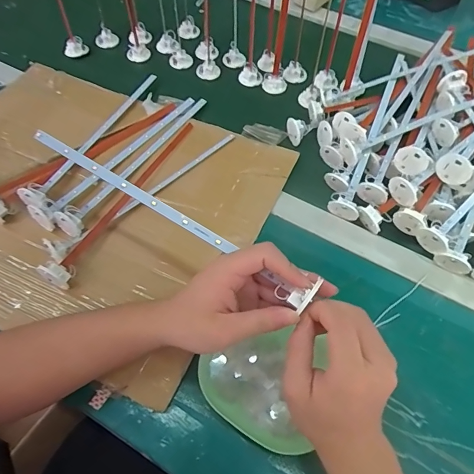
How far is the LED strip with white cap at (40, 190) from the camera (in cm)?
56.7
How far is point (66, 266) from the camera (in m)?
0.503
